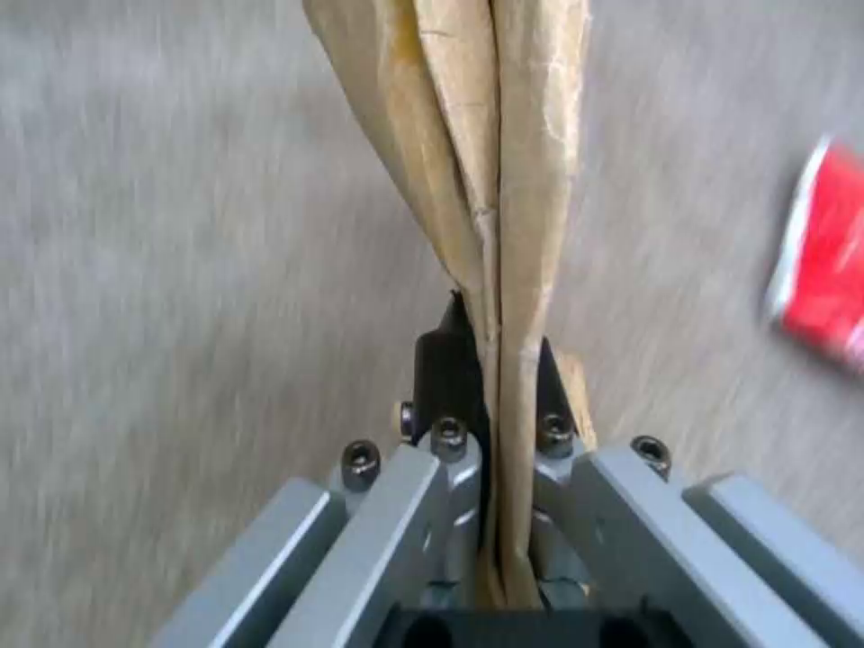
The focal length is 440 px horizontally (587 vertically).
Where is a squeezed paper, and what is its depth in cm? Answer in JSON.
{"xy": [500, 225], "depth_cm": 9.4}
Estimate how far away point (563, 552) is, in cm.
9.3
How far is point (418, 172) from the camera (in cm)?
9.8
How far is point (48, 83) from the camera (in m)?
0.159
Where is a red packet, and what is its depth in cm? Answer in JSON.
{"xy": [824, 271], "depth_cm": 24.0}
